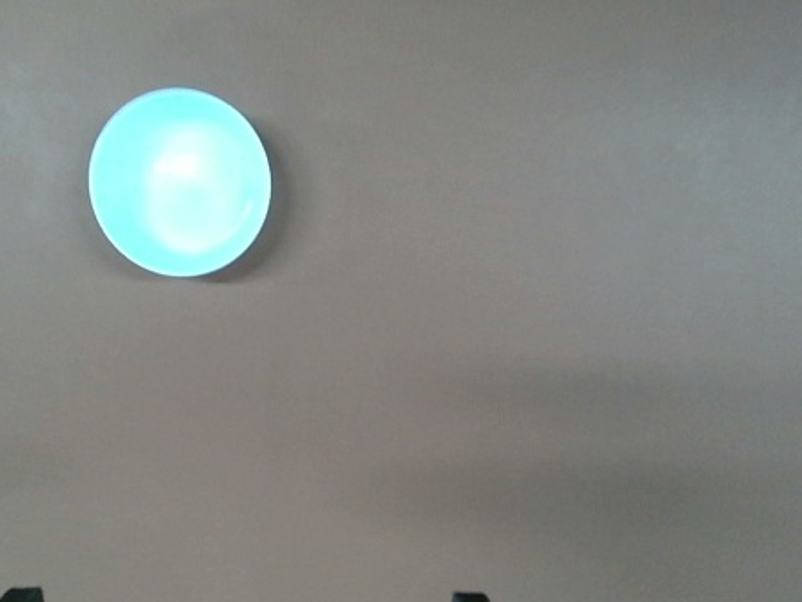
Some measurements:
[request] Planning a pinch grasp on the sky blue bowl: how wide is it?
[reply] 121 mm
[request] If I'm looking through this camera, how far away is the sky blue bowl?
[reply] 481 mm
